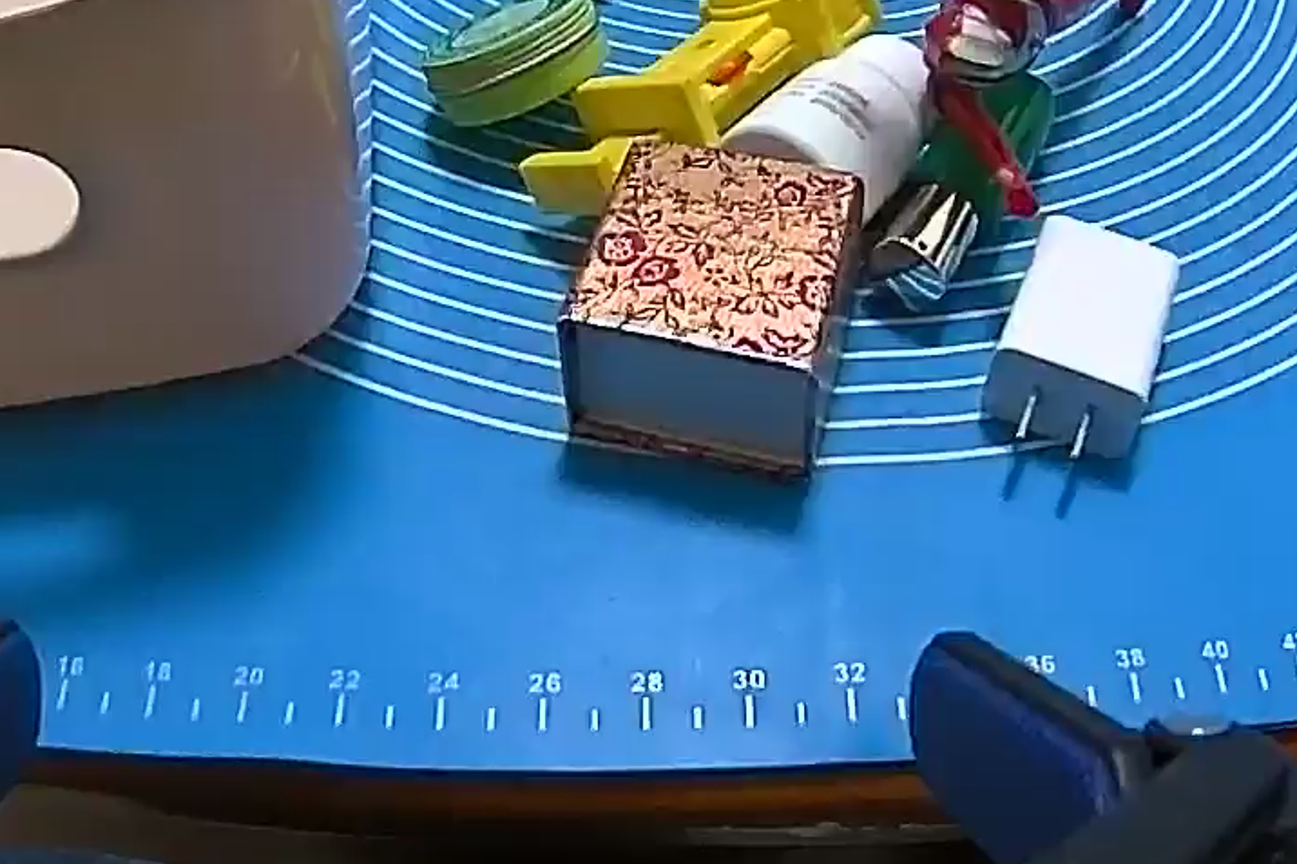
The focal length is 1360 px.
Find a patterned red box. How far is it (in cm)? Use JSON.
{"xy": [707, 303], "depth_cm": 26.7}
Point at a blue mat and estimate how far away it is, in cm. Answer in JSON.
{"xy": [1296, 220], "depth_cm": 31.9}
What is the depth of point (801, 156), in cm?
29.5
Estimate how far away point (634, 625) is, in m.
0.261
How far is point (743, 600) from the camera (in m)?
0.264
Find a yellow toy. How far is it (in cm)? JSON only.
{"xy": [736, 67], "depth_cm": 33.3}
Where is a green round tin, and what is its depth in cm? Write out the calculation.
Position in the image: (511, 49)
Edge pixels: (432, 97), (600, 21)
Size in pixels = √((600 - 432)² + (97 - 21)²) = 184 px
Real size ≈ 4.7 cm
Depth = focal length × real size / size in pixels = 1360 × 4.7 / 184 = 34.7 cm
